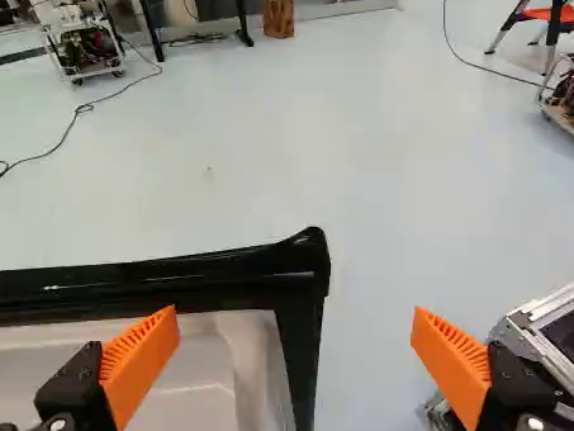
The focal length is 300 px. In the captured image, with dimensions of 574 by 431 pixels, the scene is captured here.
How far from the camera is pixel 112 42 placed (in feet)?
9.06

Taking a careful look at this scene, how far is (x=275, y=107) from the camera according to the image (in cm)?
227.3

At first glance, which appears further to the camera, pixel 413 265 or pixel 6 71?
pixel 6 71

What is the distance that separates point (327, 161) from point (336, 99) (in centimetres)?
81.6

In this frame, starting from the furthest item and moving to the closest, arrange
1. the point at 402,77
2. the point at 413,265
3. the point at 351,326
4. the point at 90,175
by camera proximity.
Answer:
the point at 402,77
the point at 90,175
the point at 413,265
the point at 351,326

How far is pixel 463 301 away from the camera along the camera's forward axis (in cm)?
103.0

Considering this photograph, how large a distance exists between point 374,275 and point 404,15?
4.01 m

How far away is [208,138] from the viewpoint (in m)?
1.99

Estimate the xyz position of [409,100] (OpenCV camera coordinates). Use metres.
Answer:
(0.879, -0.810, 2.222)

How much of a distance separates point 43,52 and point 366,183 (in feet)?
13.63

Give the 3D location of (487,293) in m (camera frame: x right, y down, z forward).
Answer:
(0.728, 0.283, 1.049)

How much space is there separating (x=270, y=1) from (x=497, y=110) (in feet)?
8.14

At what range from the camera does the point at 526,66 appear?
2.60 m

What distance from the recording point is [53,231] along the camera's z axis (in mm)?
1439

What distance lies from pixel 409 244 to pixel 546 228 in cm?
61.2

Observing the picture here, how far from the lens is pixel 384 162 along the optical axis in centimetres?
167.6

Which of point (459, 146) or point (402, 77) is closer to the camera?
point (459, 146)

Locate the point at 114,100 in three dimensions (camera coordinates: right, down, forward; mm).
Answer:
(-1363, -899, 2541)

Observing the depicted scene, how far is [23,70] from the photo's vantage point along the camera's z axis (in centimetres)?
326.1

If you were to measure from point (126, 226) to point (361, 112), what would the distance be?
5.338ft

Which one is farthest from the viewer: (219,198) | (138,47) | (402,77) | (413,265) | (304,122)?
(138,47)

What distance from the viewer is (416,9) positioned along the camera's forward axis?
408.4cm
